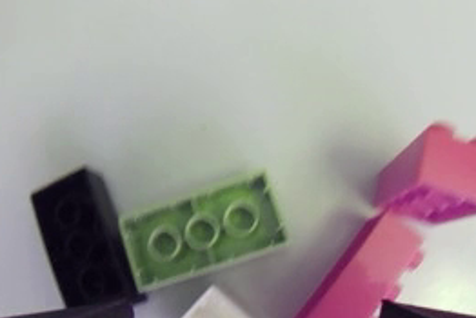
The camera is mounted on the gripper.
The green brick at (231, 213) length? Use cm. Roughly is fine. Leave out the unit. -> 6
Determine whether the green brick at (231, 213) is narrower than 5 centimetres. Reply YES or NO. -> YES.
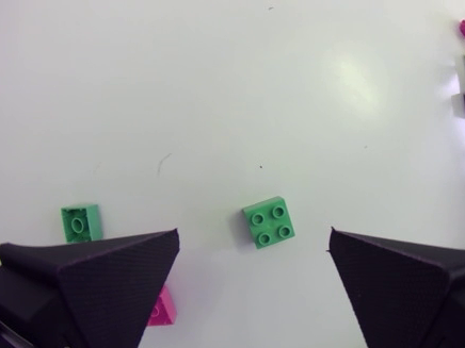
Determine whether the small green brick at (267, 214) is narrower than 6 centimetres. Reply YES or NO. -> YES.
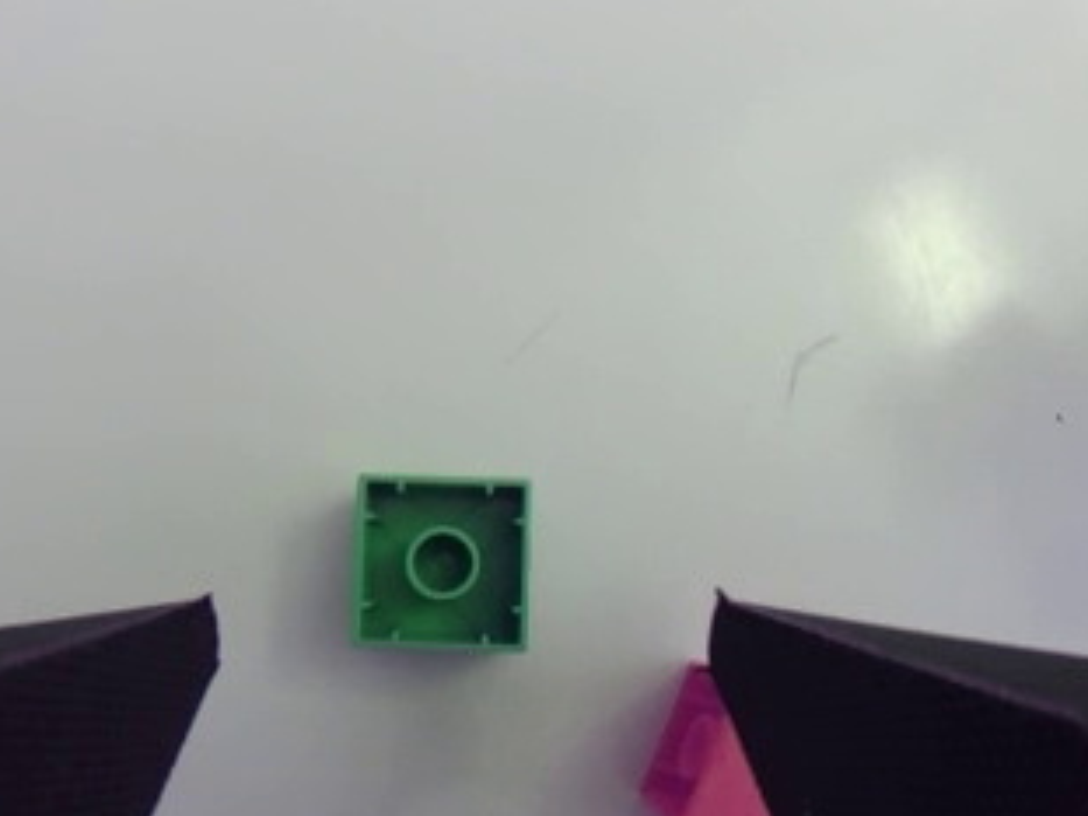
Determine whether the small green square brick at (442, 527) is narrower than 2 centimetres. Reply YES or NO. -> NO.
